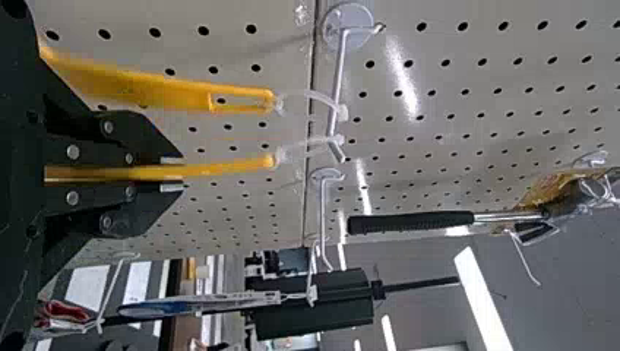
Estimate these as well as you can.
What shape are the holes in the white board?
The holes are round.
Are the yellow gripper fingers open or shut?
They are open, with a gap between them.
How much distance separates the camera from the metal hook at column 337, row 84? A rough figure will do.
18 cm
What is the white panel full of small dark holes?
It is a pegboard.
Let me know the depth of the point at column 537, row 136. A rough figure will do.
33 cm
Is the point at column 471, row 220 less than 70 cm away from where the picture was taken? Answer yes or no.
yes
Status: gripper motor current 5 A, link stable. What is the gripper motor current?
5 A
